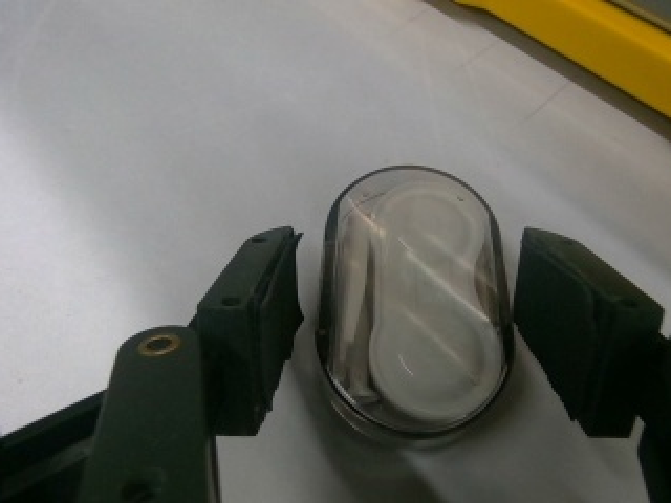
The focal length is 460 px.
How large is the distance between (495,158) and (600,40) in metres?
0.047

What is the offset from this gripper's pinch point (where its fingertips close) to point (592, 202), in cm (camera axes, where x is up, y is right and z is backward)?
(2.1, 5.7, -1.5)

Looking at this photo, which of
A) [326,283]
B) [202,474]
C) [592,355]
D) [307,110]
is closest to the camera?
[202,474]

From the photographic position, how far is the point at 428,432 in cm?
8.8

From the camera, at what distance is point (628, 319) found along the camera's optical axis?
64 millimetres

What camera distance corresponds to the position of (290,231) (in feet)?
0.305

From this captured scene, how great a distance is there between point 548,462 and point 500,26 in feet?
0.491

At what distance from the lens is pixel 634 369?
0.217ft

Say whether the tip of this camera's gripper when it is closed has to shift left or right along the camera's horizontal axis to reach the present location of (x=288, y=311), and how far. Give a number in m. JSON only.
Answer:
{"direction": "left", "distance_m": 0.026}

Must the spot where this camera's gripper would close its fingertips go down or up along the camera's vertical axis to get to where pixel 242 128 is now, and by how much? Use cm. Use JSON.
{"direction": "up", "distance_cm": 4.4}

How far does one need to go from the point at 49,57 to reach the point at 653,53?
191mm

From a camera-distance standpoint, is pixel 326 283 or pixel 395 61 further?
pixel 395 61

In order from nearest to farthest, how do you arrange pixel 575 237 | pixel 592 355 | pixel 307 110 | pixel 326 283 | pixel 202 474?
pixel 202 474, pixel 592 355, pixel 326 283, pixel 575 237, pixel 307 110

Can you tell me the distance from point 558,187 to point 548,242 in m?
0.052

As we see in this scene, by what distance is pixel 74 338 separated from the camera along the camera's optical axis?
11.1cm

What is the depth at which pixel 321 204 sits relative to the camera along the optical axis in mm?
128

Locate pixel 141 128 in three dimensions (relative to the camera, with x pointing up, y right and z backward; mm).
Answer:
(38, -59, -144)

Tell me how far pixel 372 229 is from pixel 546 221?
0.054 meters

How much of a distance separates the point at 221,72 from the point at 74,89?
47 mm

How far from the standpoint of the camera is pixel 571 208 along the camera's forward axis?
0.410 ft

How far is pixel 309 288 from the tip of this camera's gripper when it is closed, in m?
0.024

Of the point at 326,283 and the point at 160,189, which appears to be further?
the point at 160,189

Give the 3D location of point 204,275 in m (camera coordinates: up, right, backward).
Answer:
(-0.006, -0.033, -0.118)

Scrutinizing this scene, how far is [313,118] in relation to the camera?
0.475 feet

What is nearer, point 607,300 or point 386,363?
point 607,300

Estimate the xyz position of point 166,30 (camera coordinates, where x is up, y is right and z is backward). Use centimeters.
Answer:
(8.0, -6.0, -16.8)

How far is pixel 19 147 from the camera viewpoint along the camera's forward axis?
14.1 cm
